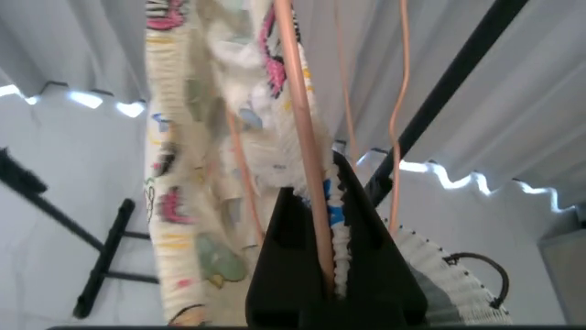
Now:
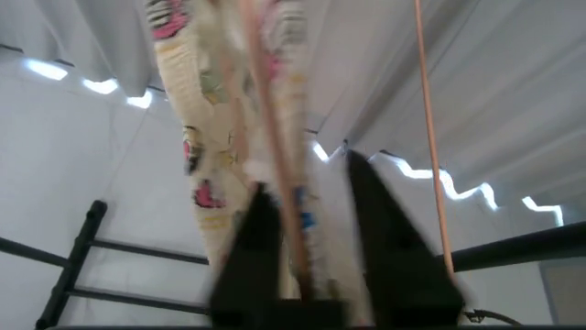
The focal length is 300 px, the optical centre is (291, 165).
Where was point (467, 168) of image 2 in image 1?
[455, 158]
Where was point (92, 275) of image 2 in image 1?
[123, 260]
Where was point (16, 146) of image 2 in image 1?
[62, 158]
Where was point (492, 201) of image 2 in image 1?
[484, 186]
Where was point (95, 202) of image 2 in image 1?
[125, 199]
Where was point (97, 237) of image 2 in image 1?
[127, 229]
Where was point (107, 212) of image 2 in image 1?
[135, 208]
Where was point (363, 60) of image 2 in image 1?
[346, 65]
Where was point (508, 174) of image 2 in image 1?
[493, 158]
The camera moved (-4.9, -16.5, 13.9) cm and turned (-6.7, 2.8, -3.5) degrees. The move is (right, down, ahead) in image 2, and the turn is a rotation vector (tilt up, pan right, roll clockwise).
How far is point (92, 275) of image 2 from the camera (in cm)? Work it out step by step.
In image 1: (123, 260)
Lens distortion: small
With the camera's turn undone = (123, 260) rotated by (6.7, -2.8, 3.5) degrees = (104, 214)
Parallax in y = 214 - 275 = -61 px
Pixels from centre = 214 - 165 = 49 px
Depth = (focal length × move down - pixels from centre × move ahead) / parallax = (300 × (-16.5) - 49 × 13.9) / (-61) = (-4950 - 681.1) / (-61) = -5631.1 / (-61) = 92.3 cm
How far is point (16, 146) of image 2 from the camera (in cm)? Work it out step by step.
In image 1: (62, 158)
Lens distortion: small
With the camera's turn undone = (62, 158) rotated by (6.7, -2.8, 3.5) degrees = (37, 106)
Parallax in y = 106 - 146 = -40 px
Pixels from centre = 106 - 165 = -59 px
Depth = (focal length × move down - pixels from centre × move ahead) / parallax = (300 × (-16.5) - (-59) × 13.9) / (-40) = (-4950 - (-820.1)) / (-40) = -4129.9 / (-40) = 103.2 cm
